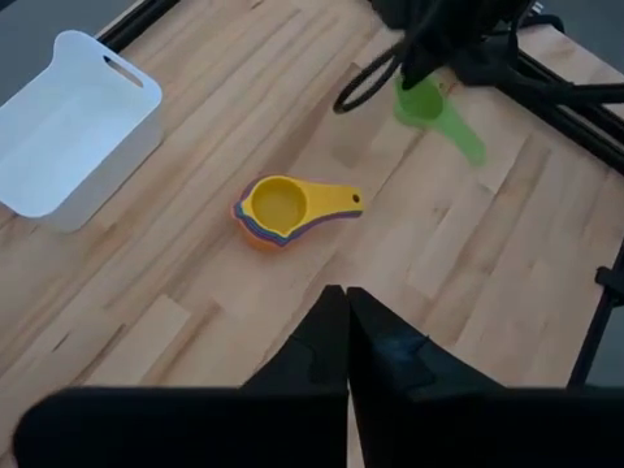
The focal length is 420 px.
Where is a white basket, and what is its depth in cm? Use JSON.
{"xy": [53, 151], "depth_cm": 49.4}
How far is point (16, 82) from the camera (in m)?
1.412
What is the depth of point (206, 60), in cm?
57.6
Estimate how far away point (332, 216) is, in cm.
47.3
